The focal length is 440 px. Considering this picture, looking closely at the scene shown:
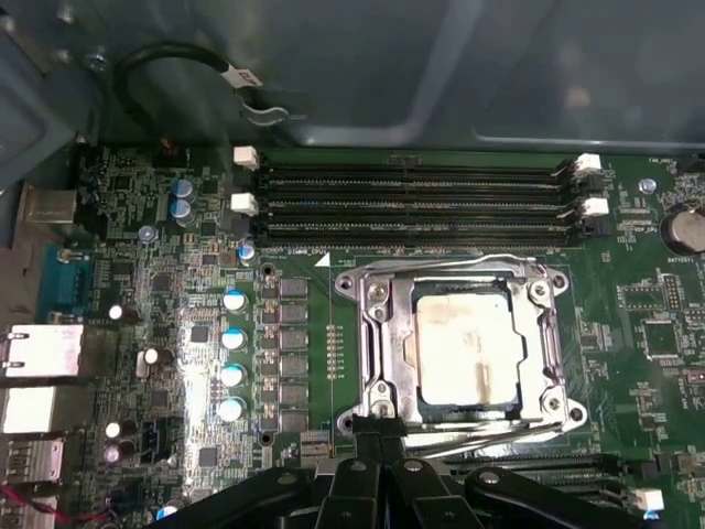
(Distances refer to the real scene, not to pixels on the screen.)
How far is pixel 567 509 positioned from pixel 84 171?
0.684 ft

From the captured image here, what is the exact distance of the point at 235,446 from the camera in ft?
0.55

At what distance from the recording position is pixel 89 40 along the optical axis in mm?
133

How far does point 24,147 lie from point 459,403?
171 mm

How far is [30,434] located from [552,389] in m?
0.19

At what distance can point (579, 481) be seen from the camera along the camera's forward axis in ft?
0.57

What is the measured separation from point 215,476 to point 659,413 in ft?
0.61

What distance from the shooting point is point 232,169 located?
0.19 m

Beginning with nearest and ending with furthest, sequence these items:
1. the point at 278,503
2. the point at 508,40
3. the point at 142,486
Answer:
1. the point at 278,503
2. the point at 508,40
3. the point at 142,486

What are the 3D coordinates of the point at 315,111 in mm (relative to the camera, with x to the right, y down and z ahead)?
(-15, -66, 181)

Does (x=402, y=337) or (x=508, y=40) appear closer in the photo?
(x=508, y=40)

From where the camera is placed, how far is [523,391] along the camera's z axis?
174 millimetres

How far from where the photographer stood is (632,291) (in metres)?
0.20

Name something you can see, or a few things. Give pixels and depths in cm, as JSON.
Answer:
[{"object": "silver socket bracket", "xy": [375, 331], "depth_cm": 17.7}, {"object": "cpu", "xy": [466, 346], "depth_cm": 17.6}]

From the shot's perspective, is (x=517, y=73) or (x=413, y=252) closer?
(x=517, y=73)

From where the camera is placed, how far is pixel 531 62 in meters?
0.15

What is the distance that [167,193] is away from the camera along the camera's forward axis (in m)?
0.19

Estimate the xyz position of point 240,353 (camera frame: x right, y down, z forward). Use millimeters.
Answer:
(-45, 33, 175)
